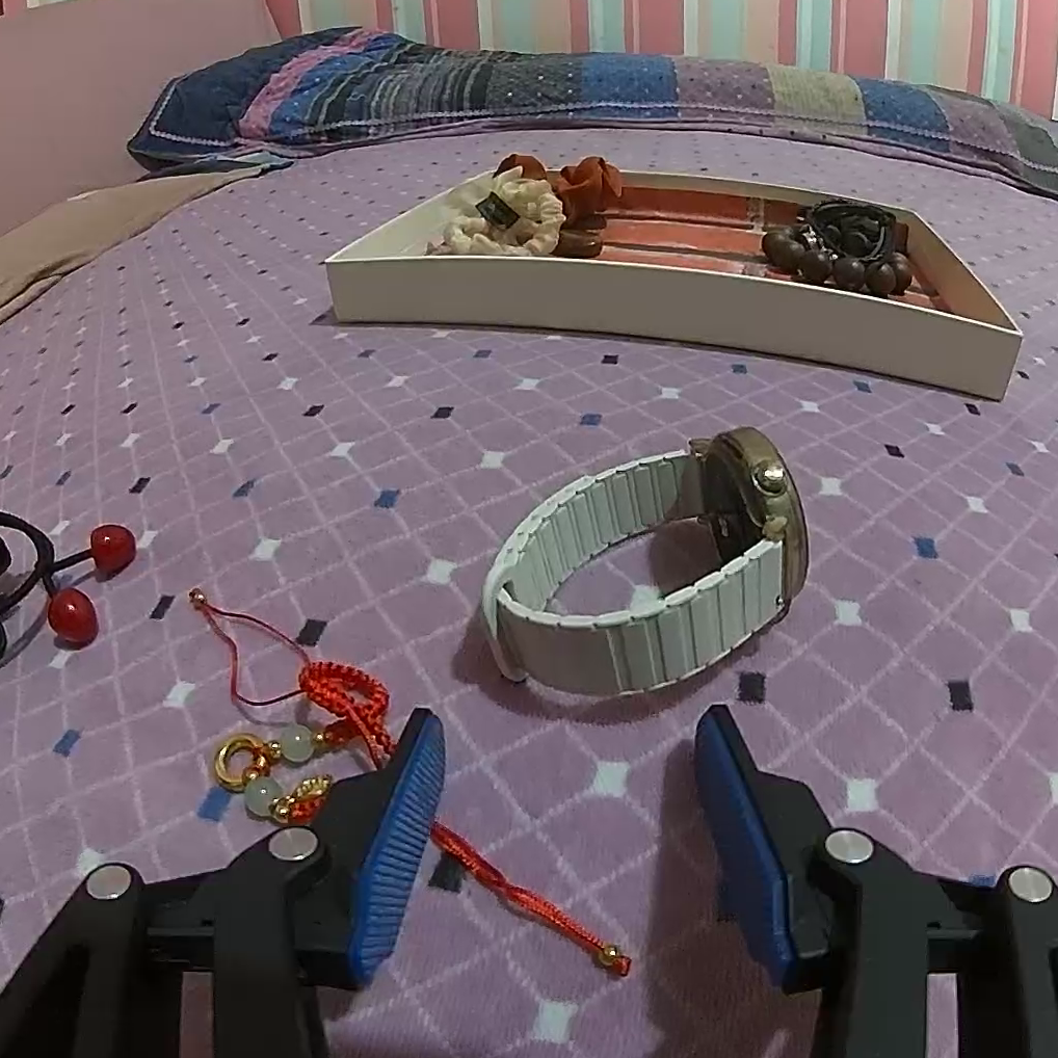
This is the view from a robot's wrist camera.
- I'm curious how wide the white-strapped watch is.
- 7.1 centimeters.
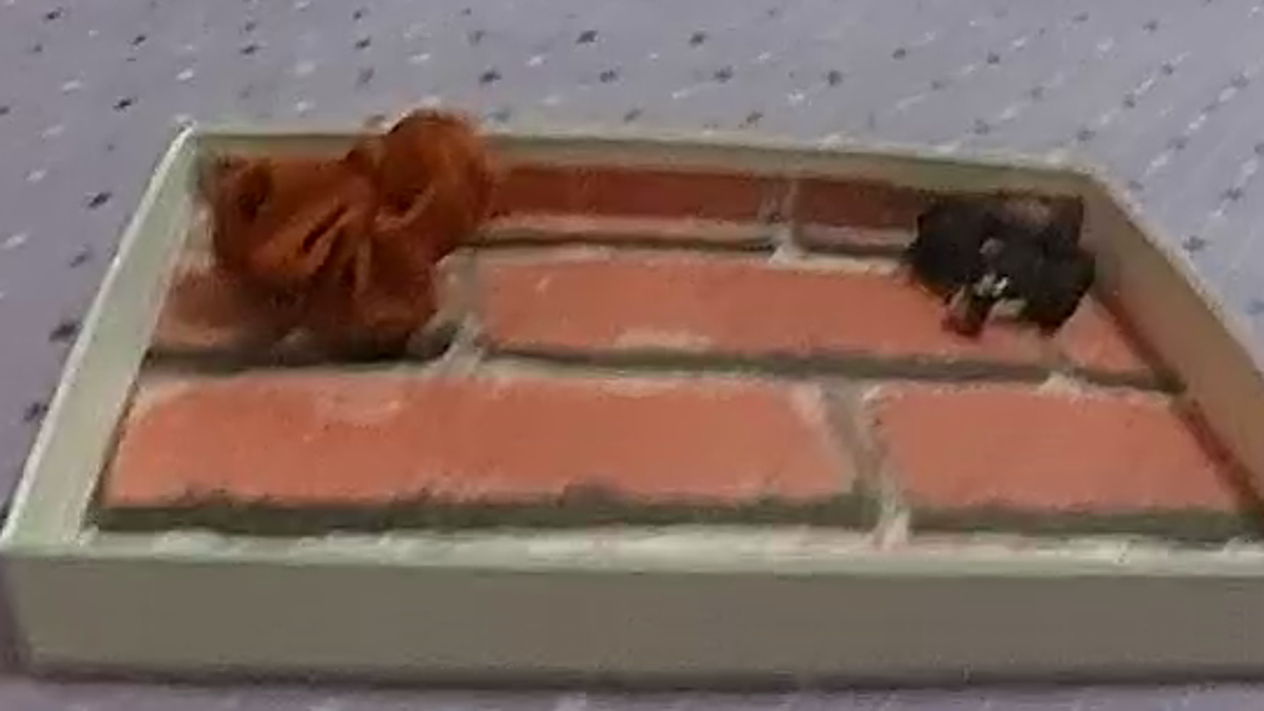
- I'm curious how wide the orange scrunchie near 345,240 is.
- 7.6 centimeters.
